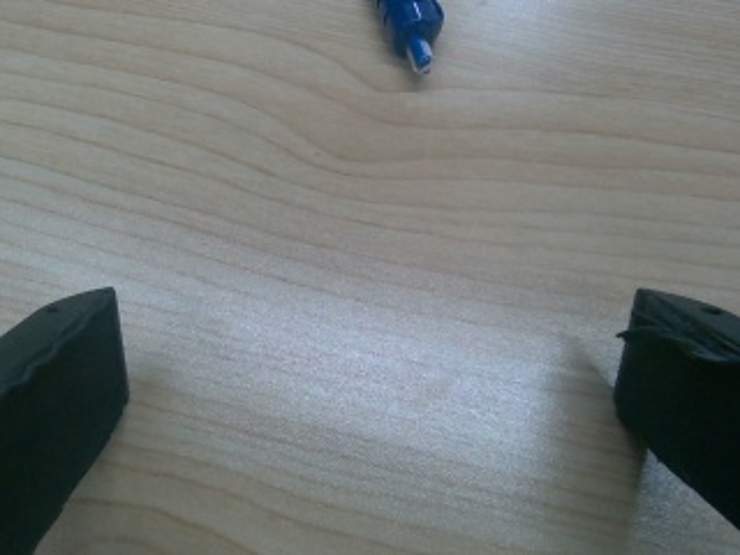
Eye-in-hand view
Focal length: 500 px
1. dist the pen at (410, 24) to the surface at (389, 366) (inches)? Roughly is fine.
4 in
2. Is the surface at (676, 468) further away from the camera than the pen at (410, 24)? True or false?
false
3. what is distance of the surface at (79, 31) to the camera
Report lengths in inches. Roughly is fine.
5 in
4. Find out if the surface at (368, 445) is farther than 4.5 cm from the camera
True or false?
true
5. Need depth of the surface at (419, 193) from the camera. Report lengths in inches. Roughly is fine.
5 in
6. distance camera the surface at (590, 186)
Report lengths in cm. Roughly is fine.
13 cm
